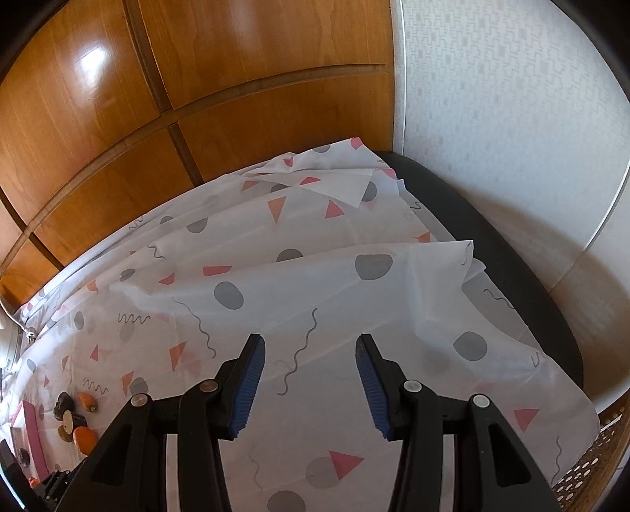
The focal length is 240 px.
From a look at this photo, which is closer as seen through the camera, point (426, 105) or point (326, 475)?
point (326, 475)

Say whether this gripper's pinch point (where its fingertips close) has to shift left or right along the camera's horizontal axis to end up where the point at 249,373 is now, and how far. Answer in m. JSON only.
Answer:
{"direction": "left", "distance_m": 0.025}

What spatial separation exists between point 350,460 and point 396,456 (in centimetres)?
3.6

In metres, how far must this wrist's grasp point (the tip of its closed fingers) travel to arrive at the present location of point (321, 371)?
0.075

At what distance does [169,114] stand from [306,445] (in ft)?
1.389

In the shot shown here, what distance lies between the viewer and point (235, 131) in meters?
0.312

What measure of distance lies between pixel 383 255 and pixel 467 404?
13.5cm

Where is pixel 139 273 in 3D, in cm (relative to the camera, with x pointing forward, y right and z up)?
(26.4, -22.5, 0.1)

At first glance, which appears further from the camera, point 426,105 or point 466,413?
point 426,105

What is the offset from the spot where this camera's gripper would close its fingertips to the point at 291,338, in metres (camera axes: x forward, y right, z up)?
(0.080, -0.017, -0.020)

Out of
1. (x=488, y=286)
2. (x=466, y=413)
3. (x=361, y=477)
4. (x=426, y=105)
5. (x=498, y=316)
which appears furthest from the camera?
(x=426, y=105)

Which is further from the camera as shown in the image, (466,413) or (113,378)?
(113,378)

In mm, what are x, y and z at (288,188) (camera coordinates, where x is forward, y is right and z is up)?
(291, -27, 108)

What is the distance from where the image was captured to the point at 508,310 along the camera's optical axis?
192mm

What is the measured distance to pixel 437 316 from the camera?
0.561 ft

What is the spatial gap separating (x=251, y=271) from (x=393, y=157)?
0.349m

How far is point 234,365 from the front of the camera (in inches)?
3.53

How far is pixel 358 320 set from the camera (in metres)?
0.203

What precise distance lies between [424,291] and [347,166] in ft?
0.670

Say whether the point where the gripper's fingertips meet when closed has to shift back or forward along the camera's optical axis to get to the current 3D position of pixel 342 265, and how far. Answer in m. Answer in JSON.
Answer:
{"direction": "forward", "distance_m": 0.061}

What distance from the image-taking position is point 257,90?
0.275 metres

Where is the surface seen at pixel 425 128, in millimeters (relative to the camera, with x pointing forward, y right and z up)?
(329, 200, 253)

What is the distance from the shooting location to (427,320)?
17.6 cm

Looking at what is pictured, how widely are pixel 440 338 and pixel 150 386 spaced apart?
28.4cm

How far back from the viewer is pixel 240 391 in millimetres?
77

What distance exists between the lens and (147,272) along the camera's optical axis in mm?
264

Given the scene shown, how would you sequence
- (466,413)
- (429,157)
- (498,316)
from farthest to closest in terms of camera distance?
(429,157), (498,316), (466,413)
